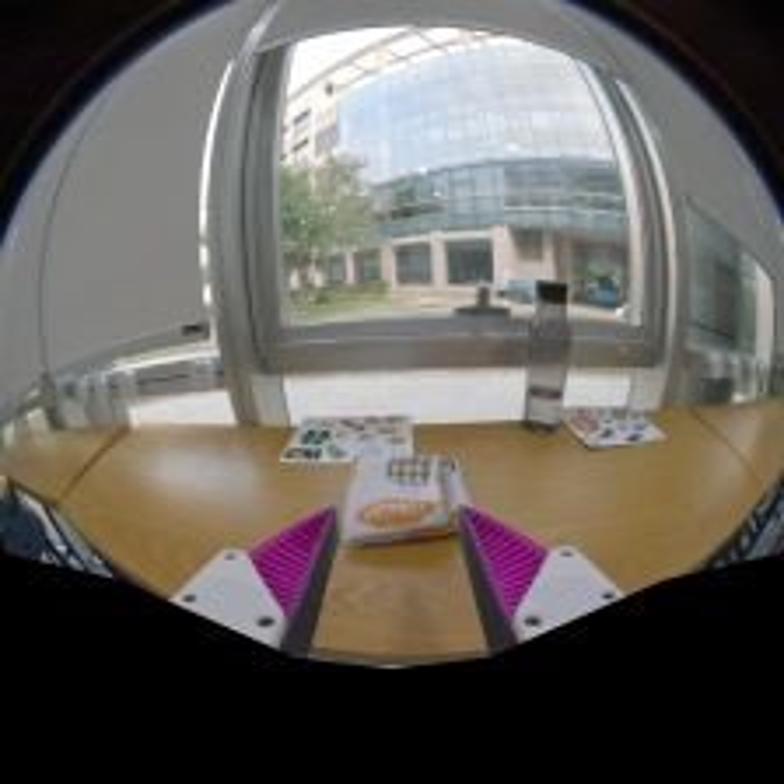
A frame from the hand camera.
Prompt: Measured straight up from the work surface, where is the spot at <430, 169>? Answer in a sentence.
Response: Relative to the work surface, the height of the spot at <430, 169> is 476 millimeters.

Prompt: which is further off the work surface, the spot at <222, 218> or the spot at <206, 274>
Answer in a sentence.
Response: The one that's higher is the spot at <222, 218>.

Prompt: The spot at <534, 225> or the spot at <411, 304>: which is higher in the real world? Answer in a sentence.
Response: Of the spot at <534, 225> and the spot at <411, 304>, the spot at <534, 225> is higher.

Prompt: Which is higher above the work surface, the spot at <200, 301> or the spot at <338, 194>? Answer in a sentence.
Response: Of the spot at <200, 301> and the spot at <338, 194>, the spot at <338, 194> is higher.

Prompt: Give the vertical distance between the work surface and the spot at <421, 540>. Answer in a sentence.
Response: Measured up from the work surface, the spot at <421, 540> is at 0 millimeters.

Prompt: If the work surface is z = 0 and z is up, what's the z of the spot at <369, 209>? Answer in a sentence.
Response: Measured up from the work surface, the spot at <369, 209> is at 396 millimeters.

